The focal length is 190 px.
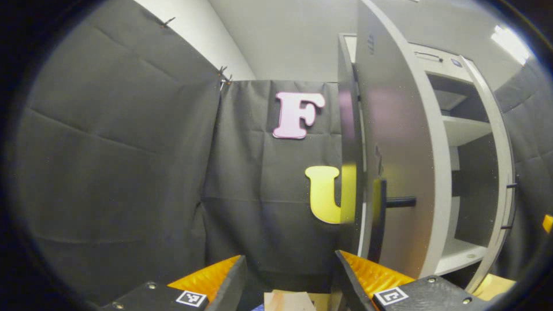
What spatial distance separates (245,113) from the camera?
1049mm

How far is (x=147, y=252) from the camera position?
483mm

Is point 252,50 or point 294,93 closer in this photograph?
point 294,93

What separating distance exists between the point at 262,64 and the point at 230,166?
2.410 metres

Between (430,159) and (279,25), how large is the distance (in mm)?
2499

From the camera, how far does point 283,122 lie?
1.000 metres

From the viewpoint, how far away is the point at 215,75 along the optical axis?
1.100 metres

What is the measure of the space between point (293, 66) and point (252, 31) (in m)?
0.953

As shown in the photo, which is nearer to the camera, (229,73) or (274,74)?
(229,73)

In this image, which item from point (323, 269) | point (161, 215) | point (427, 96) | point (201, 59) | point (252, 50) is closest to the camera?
point (427, 96)

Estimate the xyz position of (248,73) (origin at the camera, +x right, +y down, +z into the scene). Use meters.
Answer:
(-0.444, -1.432, 2.553)

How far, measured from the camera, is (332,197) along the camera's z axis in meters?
0.791

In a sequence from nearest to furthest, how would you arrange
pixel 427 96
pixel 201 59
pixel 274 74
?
pixel 427 96 < pixel 201 59 < pixel 274 74

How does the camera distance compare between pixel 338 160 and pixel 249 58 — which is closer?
pixel 338 160

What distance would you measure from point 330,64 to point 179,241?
9.641 feet

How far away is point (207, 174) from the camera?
0.927 m

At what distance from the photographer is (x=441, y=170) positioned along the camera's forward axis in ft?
0.330

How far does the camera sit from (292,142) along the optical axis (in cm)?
94.6

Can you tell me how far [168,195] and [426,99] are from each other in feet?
2.793

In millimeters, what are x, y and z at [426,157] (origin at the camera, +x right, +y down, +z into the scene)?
(128, 0, 120)

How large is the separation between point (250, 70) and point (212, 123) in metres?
2.103

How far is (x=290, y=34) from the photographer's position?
1920 millimetres

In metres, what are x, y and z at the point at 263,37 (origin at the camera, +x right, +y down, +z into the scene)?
(-0.202, -1.811, 2.024)
